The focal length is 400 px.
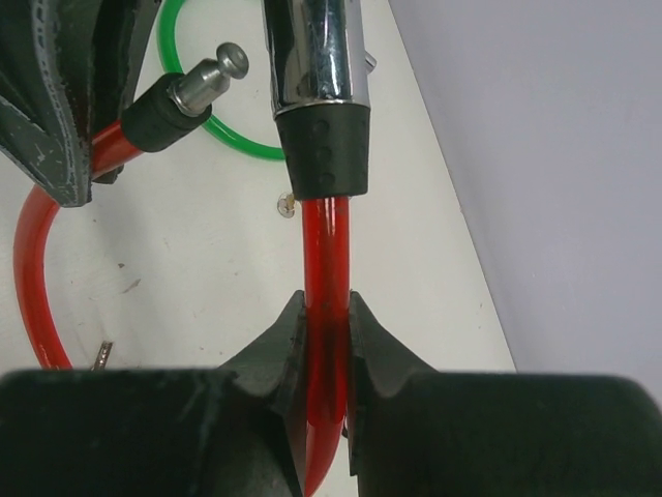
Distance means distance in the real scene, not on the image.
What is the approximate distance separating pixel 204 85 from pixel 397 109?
46.7 cm

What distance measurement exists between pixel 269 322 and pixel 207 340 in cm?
5.9

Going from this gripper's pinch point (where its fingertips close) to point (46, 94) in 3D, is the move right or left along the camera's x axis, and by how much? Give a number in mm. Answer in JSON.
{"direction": "left", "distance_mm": 79}

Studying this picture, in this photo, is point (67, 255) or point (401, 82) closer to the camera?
point (67, 255)

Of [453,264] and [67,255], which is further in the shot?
[453,264]

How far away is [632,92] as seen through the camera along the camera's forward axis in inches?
17.88

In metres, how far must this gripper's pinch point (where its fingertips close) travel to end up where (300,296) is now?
0.019

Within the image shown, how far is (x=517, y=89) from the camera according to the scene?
0.529 metres

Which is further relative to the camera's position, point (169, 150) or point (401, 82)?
point (401, 82)

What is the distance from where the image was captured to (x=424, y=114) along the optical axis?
582mm

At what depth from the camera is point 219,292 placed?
0.329 m

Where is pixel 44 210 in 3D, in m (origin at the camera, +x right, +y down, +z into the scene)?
(-0.120, -0.017, 0.167)

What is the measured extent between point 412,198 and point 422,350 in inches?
7.64

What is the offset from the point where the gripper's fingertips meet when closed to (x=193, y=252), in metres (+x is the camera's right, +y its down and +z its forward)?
(-0.109, -0.017, 0.171)

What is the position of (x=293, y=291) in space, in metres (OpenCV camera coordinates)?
(-0.037, 0.038, 0.378)

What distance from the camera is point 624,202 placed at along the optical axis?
19.54 inches

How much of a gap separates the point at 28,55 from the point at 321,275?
9.5cm

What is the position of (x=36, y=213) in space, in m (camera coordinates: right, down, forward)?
(-0.125, -0.016, 0.168)

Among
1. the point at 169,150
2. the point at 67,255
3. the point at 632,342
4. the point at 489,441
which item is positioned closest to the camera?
the point at 489,441

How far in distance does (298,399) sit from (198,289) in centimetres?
25.8

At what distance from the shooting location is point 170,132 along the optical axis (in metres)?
0.124

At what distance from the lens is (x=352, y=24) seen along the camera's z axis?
0.099 m

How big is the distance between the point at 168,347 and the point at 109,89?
211 mm

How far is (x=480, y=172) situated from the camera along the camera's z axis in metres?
0.601

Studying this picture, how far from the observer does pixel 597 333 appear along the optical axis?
573mm

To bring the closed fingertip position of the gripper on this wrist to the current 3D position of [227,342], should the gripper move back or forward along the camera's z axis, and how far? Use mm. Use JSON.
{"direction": "forward", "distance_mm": 177}

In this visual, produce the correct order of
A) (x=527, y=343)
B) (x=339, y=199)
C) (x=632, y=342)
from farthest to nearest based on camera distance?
1. (x=527, y=343)
2. (x=632, y=342)
3. (x=339, y=199)
